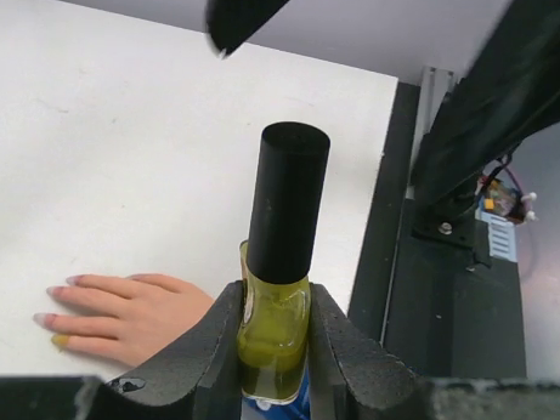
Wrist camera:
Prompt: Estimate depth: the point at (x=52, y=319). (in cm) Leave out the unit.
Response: 40.2

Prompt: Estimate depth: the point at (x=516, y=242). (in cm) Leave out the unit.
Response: 53.5

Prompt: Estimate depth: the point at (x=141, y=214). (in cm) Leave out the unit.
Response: 51.0

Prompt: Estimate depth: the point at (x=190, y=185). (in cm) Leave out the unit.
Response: 55.0

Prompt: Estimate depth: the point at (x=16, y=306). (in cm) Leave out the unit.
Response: 41.8

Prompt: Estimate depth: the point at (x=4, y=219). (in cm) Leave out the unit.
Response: 48.8

